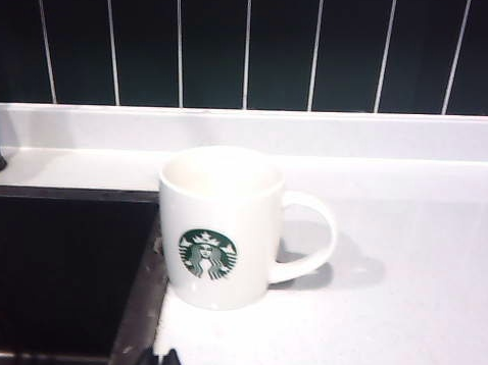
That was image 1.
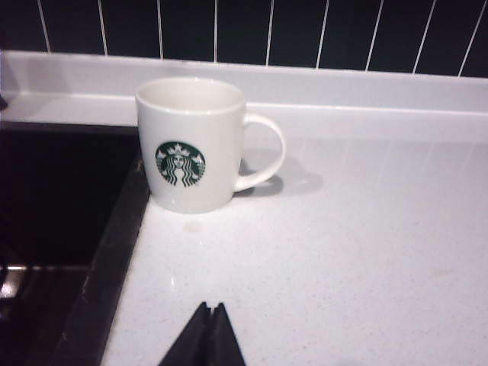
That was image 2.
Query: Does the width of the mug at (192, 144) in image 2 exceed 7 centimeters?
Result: Yes.
